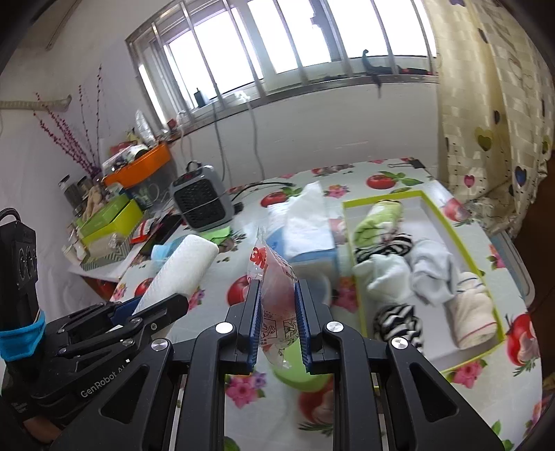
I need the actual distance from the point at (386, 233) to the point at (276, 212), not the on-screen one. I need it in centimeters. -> The distance is about 15.0 cm.
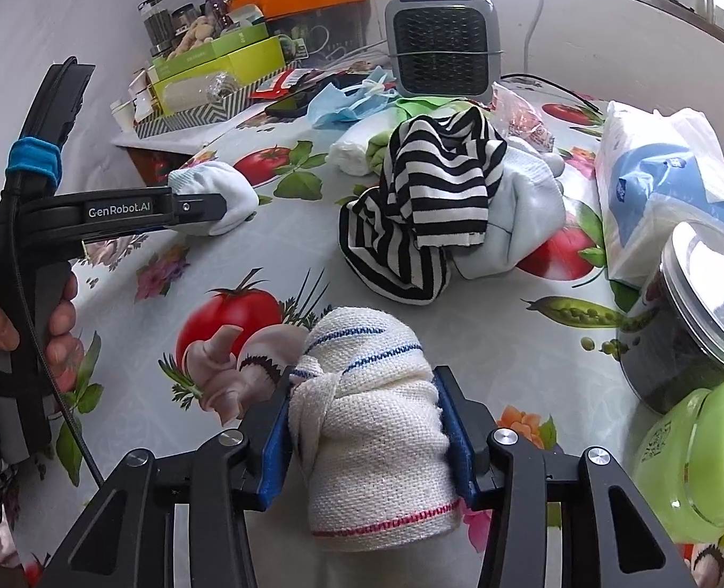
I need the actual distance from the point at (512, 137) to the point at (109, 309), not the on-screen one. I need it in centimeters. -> The distance is about 29.5 cm.
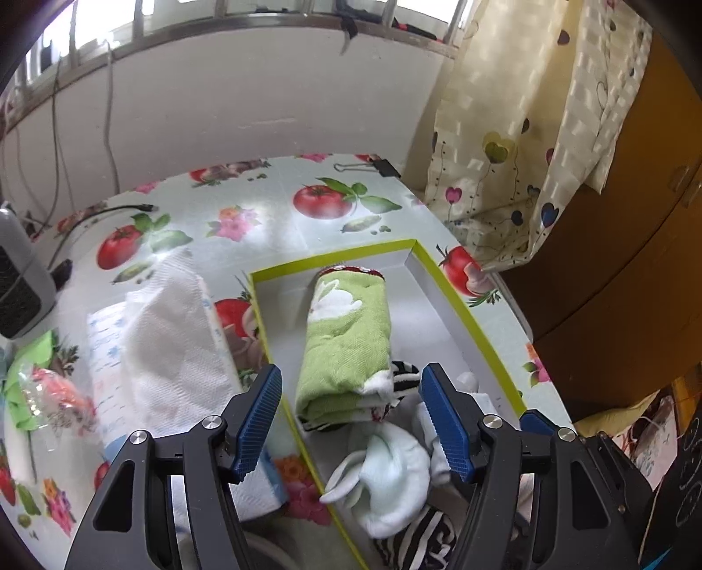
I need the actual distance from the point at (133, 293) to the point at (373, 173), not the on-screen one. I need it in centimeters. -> The distance is about 32.9 cm.
